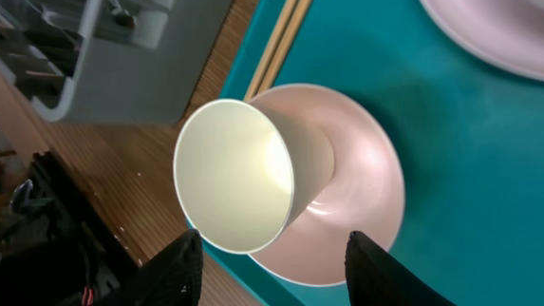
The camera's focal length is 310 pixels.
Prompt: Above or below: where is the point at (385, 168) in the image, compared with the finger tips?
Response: Above

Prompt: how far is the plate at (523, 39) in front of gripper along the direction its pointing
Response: 9.1 cm

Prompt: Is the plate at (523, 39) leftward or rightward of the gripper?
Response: Right

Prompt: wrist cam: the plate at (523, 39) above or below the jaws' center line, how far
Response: Up by 5.0 cm

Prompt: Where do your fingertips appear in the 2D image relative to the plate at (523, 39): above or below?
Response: Below

